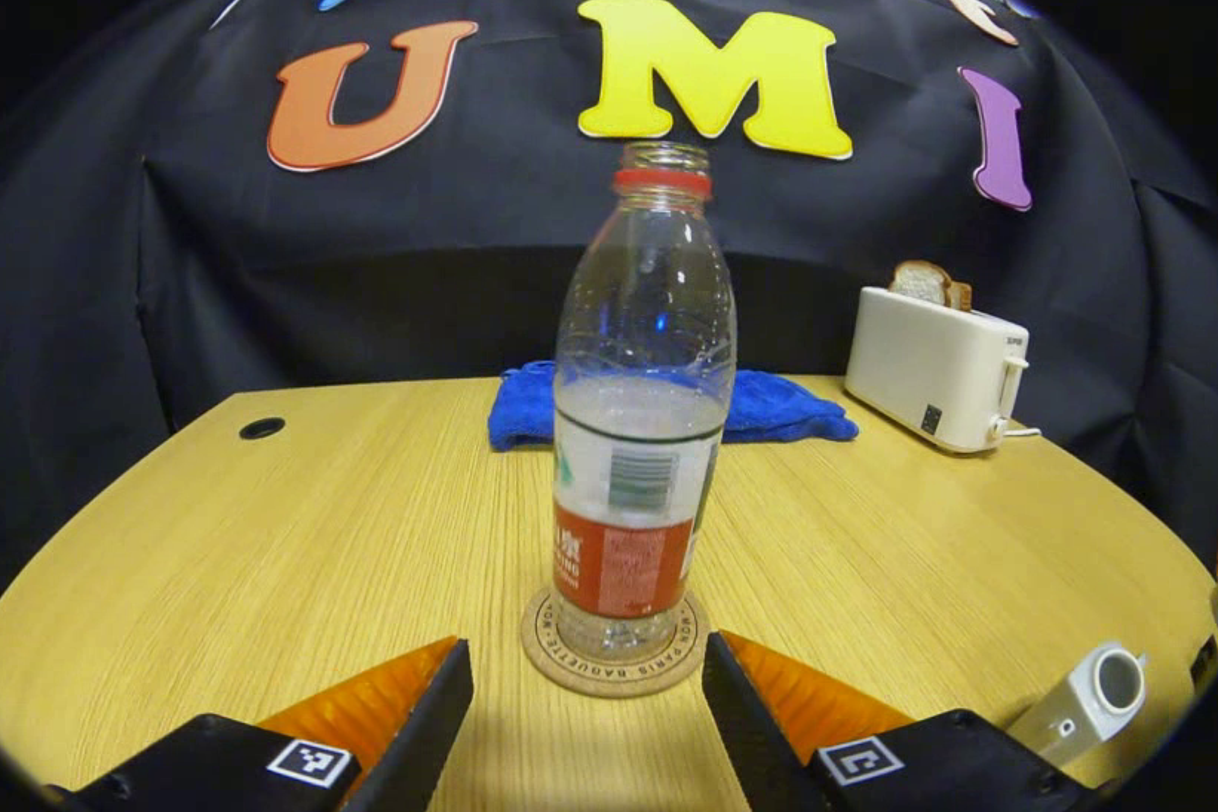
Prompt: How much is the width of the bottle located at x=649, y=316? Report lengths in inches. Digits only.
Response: 2.1

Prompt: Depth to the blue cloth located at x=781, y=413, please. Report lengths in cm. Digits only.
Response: 39.6

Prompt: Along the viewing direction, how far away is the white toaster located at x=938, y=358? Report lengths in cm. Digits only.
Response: 34.9

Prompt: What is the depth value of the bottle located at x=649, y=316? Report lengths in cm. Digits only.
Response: 12.3

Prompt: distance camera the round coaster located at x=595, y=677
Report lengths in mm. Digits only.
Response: 184

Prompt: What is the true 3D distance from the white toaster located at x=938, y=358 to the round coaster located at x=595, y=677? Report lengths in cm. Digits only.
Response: 41.6

